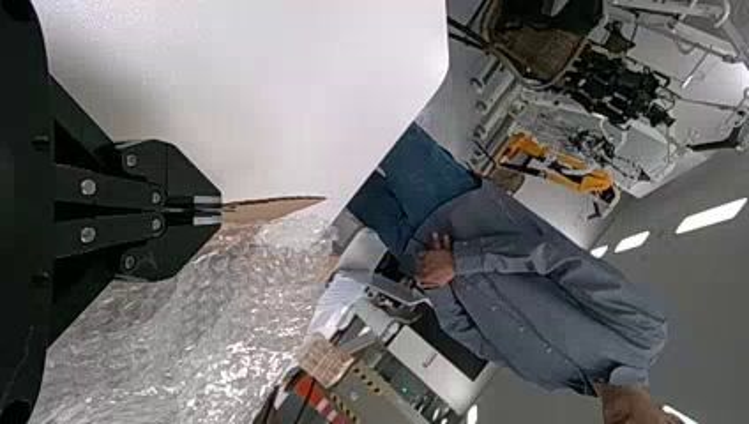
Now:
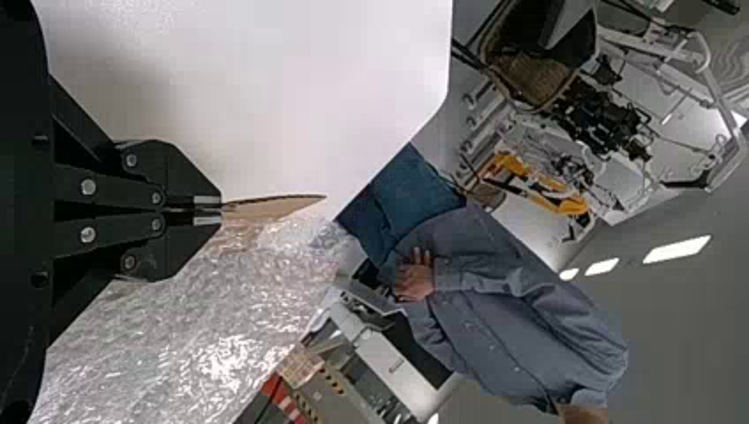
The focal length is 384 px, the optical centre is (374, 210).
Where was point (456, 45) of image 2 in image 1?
[457, 25]
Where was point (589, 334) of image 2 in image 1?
[622, 308]
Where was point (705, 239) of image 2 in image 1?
[742, 202]
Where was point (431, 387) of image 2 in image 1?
[467, 379]
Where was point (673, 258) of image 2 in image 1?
[709, 225]
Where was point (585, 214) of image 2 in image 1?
[609, 189]
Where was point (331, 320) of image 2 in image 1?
[357, 317]
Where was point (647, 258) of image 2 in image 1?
[680, 228]
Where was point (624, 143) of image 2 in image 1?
[644, 110]
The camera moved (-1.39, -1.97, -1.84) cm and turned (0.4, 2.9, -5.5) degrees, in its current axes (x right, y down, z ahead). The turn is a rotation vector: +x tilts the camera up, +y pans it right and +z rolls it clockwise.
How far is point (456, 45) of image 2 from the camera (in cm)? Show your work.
In image 1: (457, 25)
Lens distortion: small
Corrected for the turn = (457, 25) rotated by (-0.4, -2.9, 5.5) degrees = (454, 38)
Shift in y = 38 - 45 = -7 px, too small to triangulate
Depth ≈ 163.1 cm
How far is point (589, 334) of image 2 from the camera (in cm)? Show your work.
In image 1: (622, 308)
Lens distortion: small
Corrected for the turn = (622, 308) rotated by (-0.4, -2.9, 5.5) degrees = (586, 330)
Shift in y = 330 - 334 = -4 px, too small to triangulate
Depth ≈ 92.8 cm
